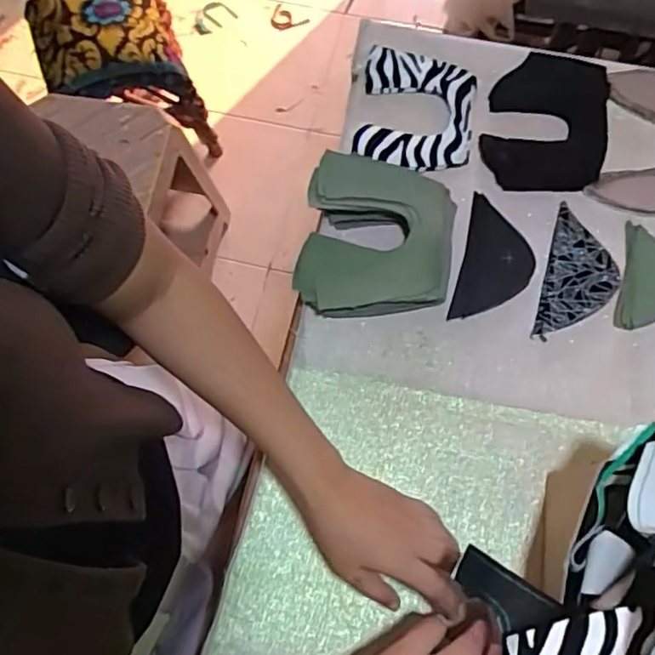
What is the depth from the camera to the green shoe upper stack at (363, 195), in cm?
61.2
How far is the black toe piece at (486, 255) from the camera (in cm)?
62.5
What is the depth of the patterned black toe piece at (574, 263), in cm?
61.5
